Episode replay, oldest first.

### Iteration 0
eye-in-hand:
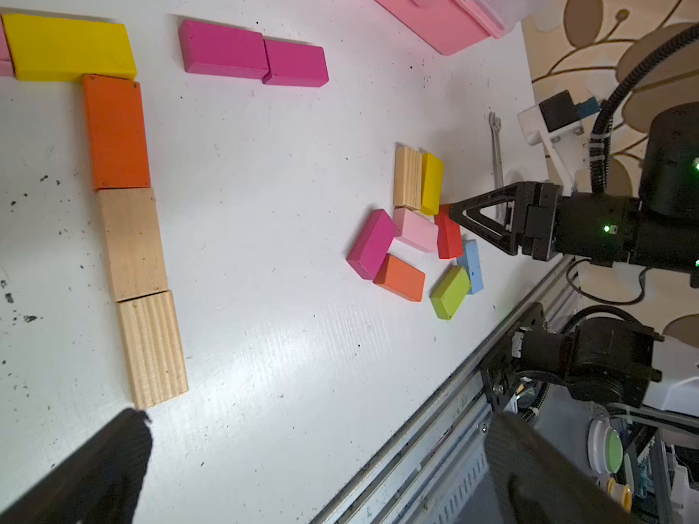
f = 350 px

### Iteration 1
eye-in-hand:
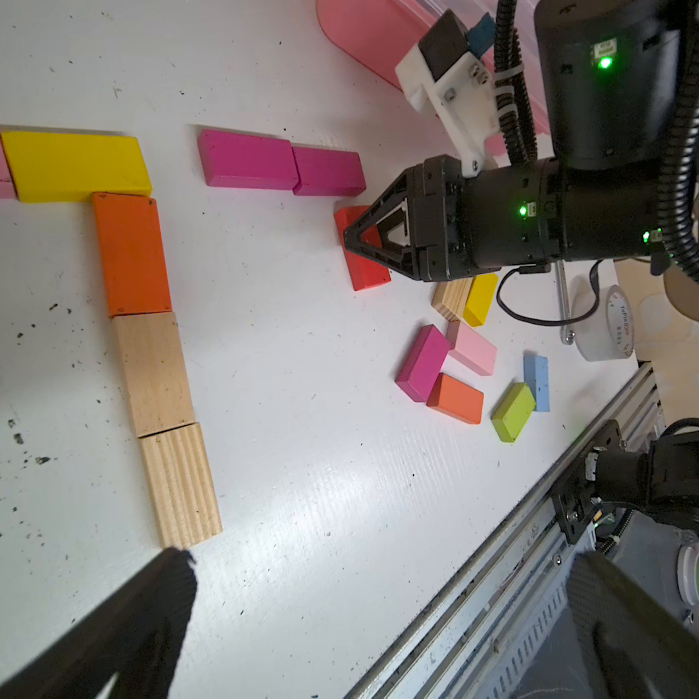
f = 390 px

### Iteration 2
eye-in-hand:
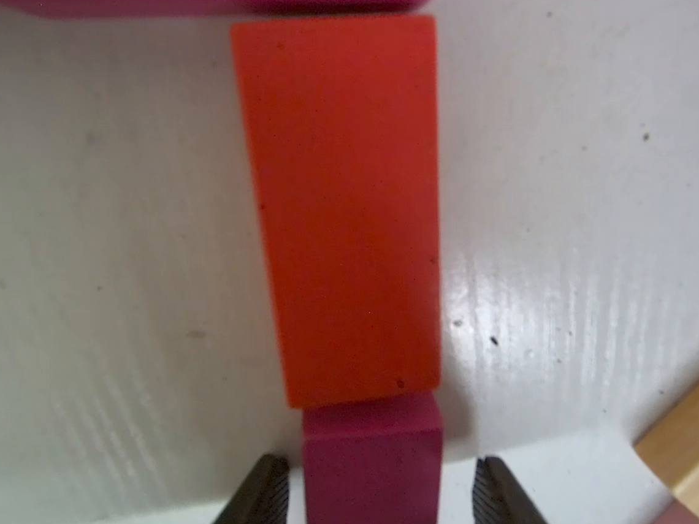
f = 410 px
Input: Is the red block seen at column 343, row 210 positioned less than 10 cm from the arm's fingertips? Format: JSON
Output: {"value": true}
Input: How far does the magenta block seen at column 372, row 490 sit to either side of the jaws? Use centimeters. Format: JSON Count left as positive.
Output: {"left_cm": 0.2}
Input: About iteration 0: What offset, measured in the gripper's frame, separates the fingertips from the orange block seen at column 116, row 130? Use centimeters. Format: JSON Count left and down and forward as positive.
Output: {"left_cm": 11.7, "down_cm": -4.4, "forward_cm": 14.2}
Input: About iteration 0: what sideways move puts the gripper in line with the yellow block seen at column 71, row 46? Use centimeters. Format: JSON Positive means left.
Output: {"left_cm": 13.6}
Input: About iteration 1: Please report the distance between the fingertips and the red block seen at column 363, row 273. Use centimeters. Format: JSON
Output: {"value_cm": 23.6}
